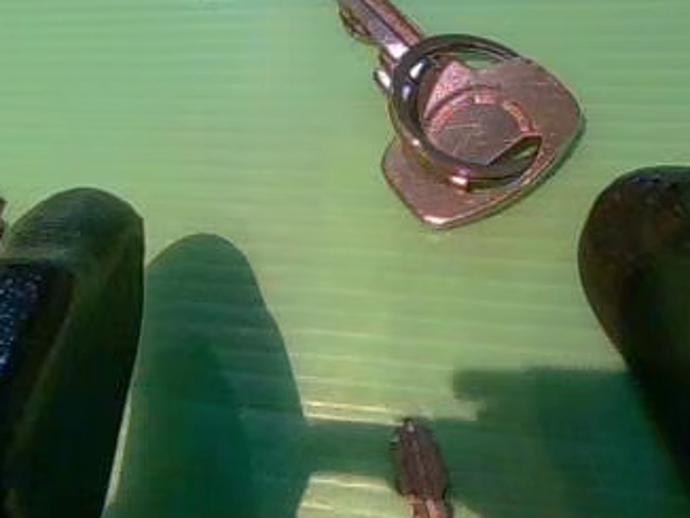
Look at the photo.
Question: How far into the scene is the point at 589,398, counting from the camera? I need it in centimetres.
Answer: about 10.2 cm

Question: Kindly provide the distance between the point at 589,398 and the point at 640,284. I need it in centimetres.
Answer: about 1.6 cm

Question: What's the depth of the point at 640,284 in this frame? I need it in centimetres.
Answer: about 9.4 cm

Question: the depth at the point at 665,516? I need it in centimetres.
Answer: about 9.5 cm

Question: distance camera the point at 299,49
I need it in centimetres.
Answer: about 12.8 cm

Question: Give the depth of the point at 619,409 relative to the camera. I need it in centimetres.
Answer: about 10.1 cm

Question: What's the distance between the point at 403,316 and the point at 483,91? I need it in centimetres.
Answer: about 3.1 cm

